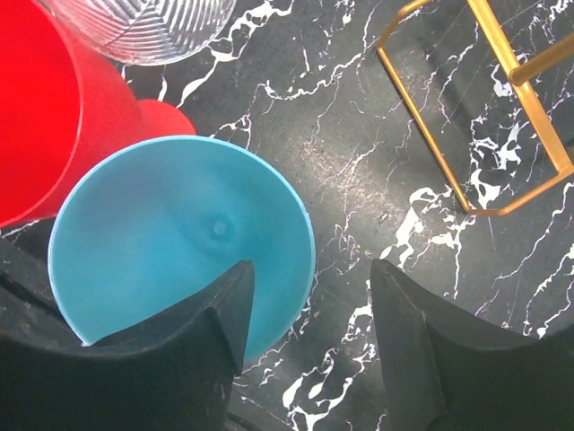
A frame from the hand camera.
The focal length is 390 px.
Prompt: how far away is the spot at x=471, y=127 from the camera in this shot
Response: 29.7 centimeters from the camera.

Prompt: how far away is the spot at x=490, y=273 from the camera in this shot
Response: 29.9 centimeters from the camera.

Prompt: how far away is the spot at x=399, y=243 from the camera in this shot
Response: 29.9 centimeters from the camera.

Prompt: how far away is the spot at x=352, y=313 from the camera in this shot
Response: 30.0 centimeters from the camera.

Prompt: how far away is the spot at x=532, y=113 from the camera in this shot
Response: 24.8 centimeters from the camera.

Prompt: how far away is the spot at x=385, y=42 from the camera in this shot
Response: 29.3 centimeters from the camera.

